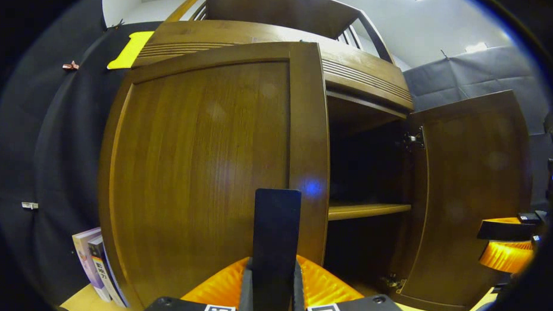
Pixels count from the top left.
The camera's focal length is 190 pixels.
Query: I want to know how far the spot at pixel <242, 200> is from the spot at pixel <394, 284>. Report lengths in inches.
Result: Close to 17.6 in.
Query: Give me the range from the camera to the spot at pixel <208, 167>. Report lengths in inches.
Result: The camera is 6.8 in from the spot at pixel <208, 167>.
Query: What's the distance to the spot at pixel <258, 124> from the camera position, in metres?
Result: The spot at pixel <258, 124> sits about 0.179 m away.
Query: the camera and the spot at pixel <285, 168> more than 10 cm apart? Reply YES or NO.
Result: YES
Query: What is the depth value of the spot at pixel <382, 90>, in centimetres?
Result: Depth: 33.2 cm.
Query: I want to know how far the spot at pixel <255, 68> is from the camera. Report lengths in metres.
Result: It's about 0.192 m away.
